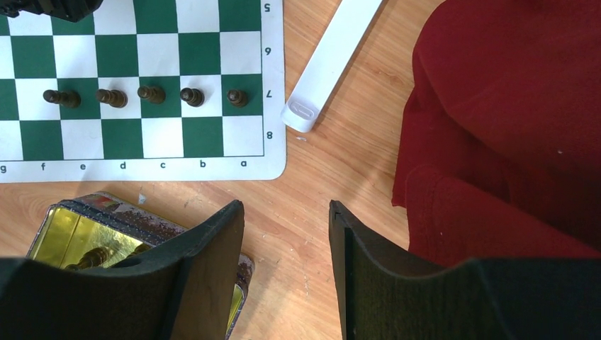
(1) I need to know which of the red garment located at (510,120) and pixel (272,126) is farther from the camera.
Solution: pixel (272,126)
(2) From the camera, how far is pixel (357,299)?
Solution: 8.1 centimeters
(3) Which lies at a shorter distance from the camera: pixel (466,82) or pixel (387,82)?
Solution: pixel (466,82)
